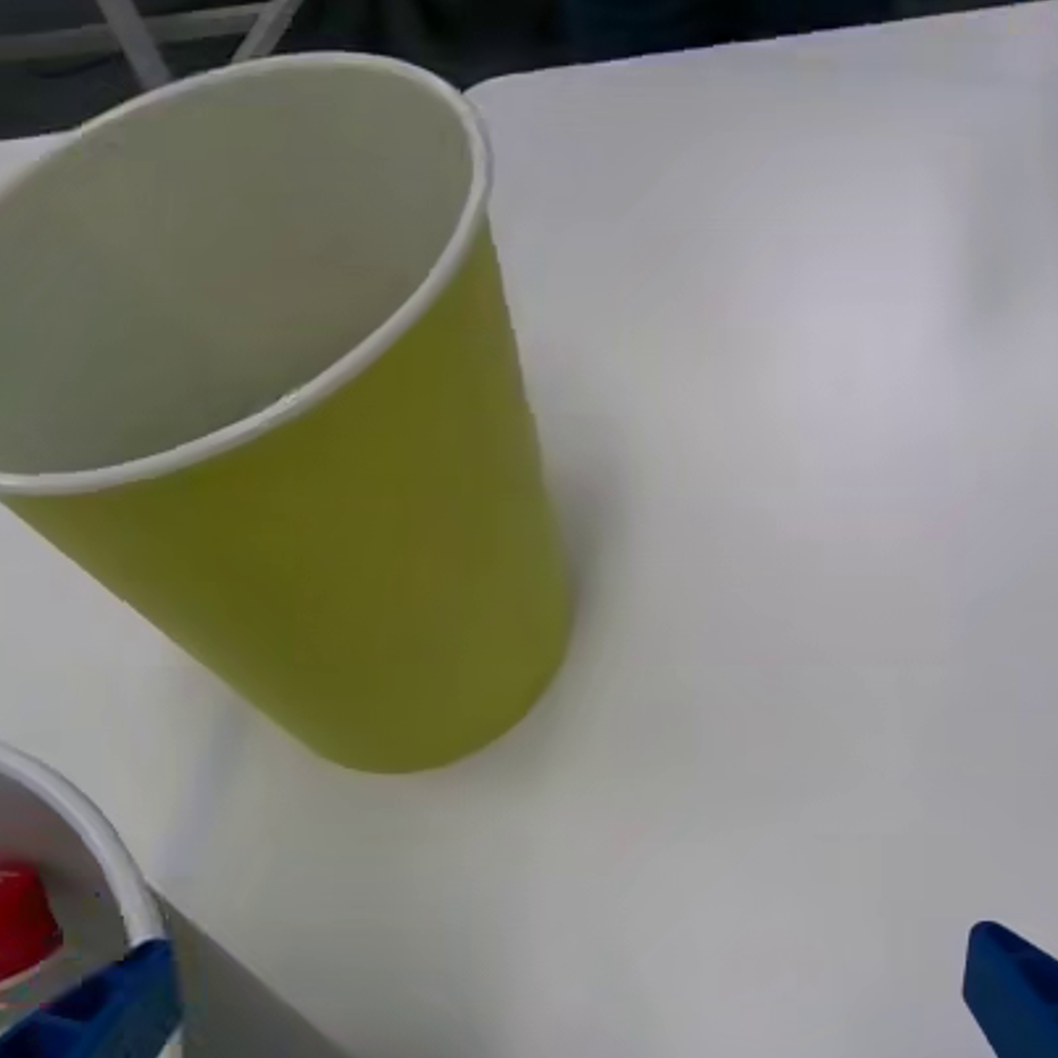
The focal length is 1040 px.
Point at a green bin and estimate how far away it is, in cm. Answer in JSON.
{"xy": [348, 532], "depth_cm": 32.1}
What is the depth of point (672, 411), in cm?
55.9
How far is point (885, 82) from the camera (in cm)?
67.2
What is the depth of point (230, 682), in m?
0.412
